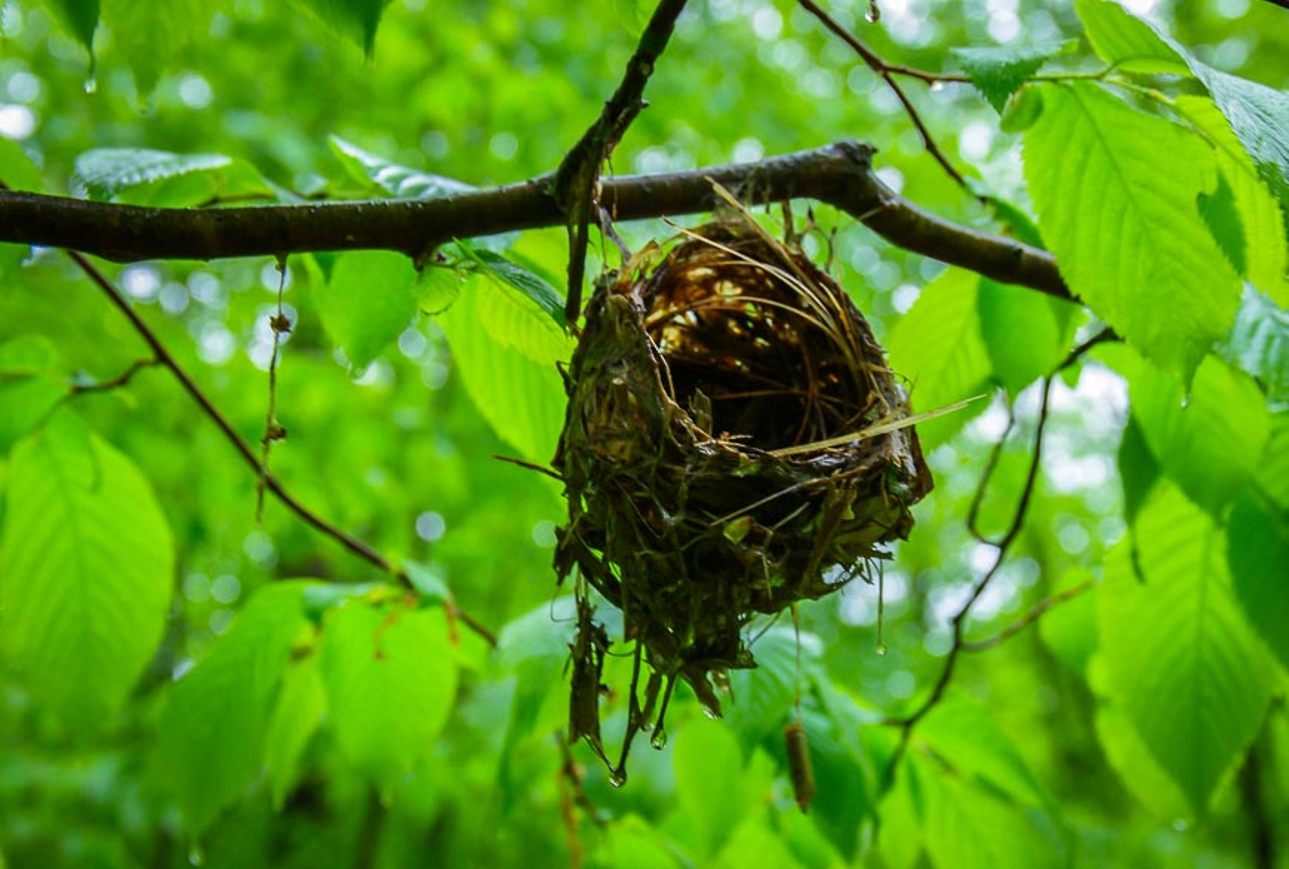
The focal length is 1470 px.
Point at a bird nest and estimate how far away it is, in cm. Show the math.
Pixel: (722, 458)
Opposite edges: (624, 774), (784, 245)
Size in pixels = √((784 - 624)² + (774 - 245)²) = 553 px
Real size ≈ 9.6 cm
Depth = focal length × real size / size in pixels = 1470 × 9.6 / 553 = 25.5 cm
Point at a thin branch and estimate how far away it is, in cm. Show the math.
Pixel: (251, 453)
Opposite edges: (70, 254), (494, 642)
Size in pixels = √((494 - 70)² + (642 - 254)²) = 575 px
Real size ≈ 13.6 cm
Depth = focal length × real size / size in pixels = 1470 × 13.6 / 575 = 34.8 cm
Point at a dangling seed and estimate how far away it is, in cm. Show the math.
Pixel: (800, 765)
Opposite edges: (794, 721), (806, 811)
Size in pixels = √((806 - 794)² + (811 - 721)²) = 91 px
Real size ≈ 1.9 cm
Depth = focal length × real size / size in pixels = 1470 × 1.9 / 91 = 30.7 cm
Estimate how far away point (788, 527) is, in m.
0.251
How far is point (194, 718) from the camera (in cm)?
33.7
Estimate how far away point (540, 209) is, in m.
0.262
